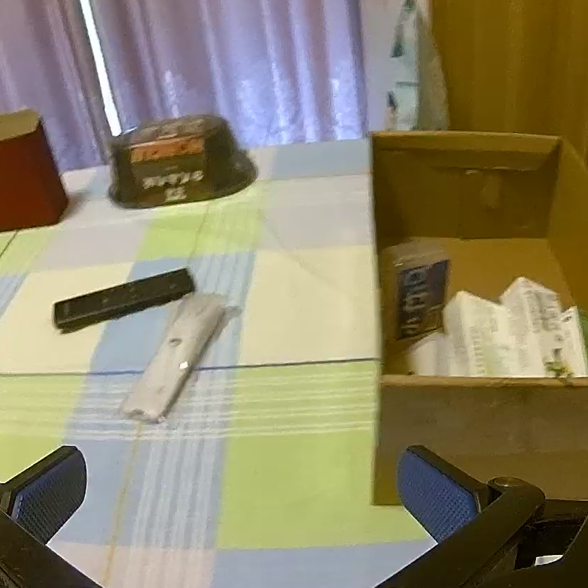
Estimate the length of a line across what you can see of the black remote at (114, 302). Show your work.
Physical size: about 15.8 cm
Endpoints: (52, 321), (194, 278)
Size in pixels = sqrt((194 - 52)^2 + (321 - 278)^2) = 148 px
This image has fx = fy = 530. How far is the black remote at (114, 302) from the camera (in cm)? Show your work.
Depth = focal length * physical size / size in pixels = 530 * 15.8 / 148 = 56.6 cm
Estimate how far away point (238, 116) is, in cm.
161.9
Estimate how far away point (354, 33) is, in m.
1.352
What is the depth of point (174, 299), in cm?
54.8
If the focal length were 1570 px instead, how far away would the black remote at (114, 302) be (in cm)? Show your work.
Depth = focal length * physical size / size in pixels = 1570 * 15.8 / 148 = 167.6 cm
